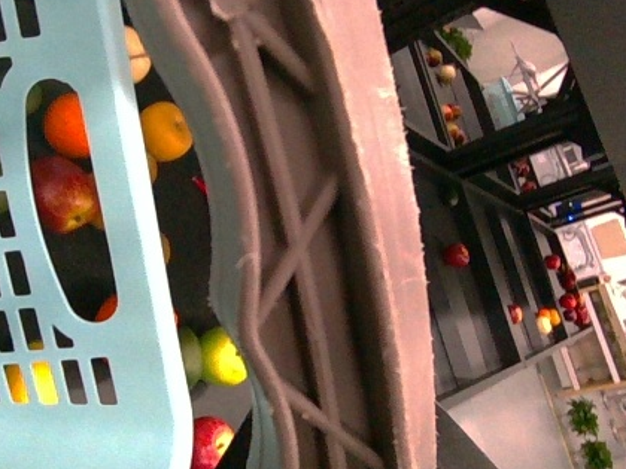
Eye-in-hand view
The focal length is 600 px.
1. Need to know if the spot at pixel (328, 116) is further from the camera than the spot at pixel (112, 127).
No
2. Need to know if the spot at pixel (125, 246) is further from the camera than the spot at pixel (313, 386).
Yes
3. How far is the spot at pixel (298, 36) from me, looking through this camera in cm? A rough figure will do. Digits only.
7
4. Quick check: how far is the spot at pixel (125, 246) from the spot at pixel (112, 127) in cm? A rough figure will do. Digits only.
5
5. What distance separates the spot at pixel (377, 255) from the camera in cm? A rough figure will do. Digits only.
7
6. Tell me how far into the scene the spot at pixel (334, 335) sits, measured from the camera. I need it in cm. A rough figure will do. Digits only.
7
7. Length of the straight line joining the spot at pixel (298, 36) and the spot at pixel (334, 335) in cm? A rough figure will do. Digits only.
3
